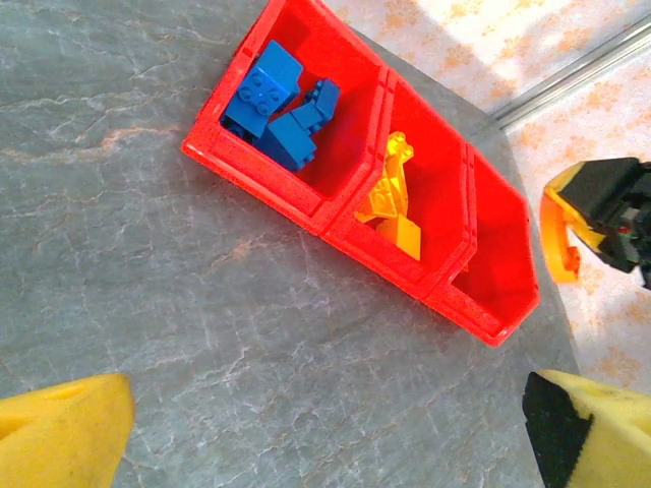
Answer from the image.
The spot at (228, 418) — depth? Around 248 millimetres.
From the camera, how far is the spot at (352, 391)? Around 315 millimetres.
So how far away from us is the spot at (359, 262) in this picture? Around 373 millimetres.
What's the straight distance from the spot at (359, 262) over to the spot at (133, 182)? Around 202 millimetres.
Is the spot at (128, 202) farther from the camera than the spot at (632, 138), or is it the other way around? The spot at (632, 138).
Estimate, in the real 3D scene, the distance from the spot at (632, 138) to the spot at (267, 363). Around 685 millimetres.
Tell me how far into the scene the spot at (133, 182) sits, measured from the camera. Around 263 millimetres.
